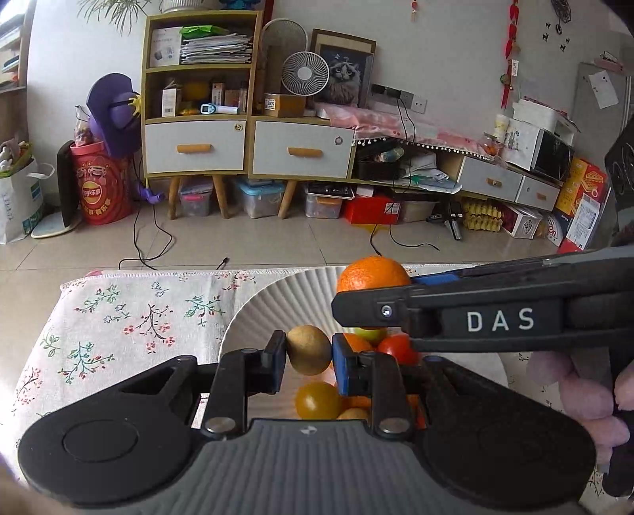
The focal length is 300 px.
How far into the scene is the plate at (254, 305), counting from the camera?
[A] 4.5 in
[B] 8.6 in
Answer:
[B] 8.6 in
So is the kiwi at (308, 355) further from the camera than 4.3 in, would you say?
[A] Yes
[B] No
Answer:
[A] Yes
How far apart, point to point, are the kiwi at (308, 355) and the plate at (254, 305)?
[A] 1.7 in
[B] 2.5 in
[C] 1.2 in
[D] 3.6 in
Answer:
[D] 3.6 in
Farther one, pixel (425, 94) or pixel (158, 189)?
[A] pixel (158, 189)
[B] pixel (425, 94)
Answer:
[B] pixel (425, 94)
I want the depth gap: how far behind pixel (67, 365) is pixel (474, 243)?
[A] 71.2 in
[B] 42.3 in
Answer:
[B] 42.3 in
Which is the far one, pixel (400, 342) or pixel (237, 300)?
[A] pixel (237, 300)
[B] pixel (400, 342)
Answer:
[A] pixel (237, 300)
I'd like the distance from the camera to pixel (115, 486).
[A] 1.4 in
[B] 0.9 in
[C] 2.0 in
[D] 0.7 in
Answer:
[A] 1.4 in
